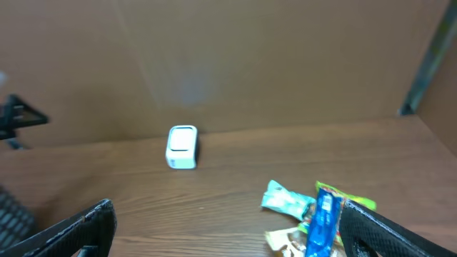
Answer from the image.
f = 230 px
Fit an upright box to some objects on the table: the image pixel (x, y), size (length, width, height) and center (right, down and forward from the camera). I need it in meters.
light blue candy wrapper: [277, 198], [0.115, 0.068, 0.046], [0.148, 0.191, 0.589] m

